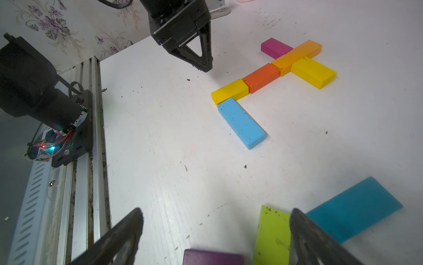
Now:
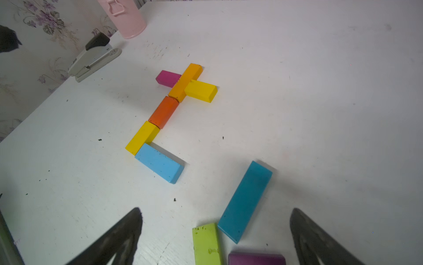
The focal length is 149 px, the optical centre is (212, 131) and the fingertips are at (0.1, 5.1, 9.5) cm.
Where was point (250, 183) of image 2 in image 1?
[358, 200]
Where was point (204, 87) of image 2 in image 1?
[319, 69]
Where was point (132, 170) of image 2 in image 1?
[210, 118]
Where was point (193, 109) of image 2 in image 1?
[294, 88]
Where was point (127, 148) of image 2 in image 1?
[212, 94]
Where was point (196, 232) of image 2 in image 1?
[266, 212]
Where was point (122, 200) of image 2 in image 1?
[192, 139]
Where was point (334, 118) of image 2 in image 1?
out of view
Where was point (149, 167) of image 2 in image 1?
[227, 122]
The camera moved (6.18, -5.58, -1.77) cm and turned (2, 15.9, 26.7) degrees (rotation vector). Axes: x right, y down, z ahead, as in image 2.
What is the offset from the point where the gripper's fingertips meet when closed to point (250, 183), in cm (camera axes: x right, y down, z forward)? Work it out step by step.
In image 1: (358, 200)
Lens distortion: small
Corrected for the turn = (358, 200) rotated by (-2, -15.9, -26.7) degrees = (307, 141)
Shift in x = 307 - 250 = 57 px
Pixels from centre = 307 - 212 = 95 px
Depth = (focal length × move right - pixels from centre × move ahead) / shift = (149 × 6.18 - 95 × (-1.77)) / 57 = (920.82 - (-168.15)) / 57 = 1088.97 / 57 = 19.1 cm
Right of the camera ≈ 4.8 cm
Down from the camera ≈ 6.2 cm
Offset = (right, down, depth) - fingertips = (4.8, 6.2, 19.1) - (0.1, 5.1, 9.5) = (4.7, 1.1, 9.6) cm
Between the fingers? no
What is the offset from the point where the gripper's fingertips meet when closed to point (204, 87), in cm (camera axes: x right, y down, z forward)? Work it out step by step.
In image 1: (319, 69)
Lens distortion: small
Corrected for the turn = (319, 69) rotated by (-2, -15.9, -26.7) degrees = (234, 54)
Shift in y = 54 - 87 = -33 px
Pixels from centre = 54 - 131 = -77 px
Depth = (focal length × move down - pixels from centre × move ahead) / shift = (149 × (-5.58) - (-77) × (-1.77)) / (-33) = (-831.42 - 136.29) / (-33) = -967.71 / (-33) = 29.3 cm
Right of the camera ≈ -1.6 cm
Down from the camera ≈ -8.0 cm
Offset = (right, down, depth) - fingertips = (-1.6, -8.0, 29.3) - (0.1, 5.1, 9.5) = (-1.7, -13.1, 19.8) cm
Between the fingers? no
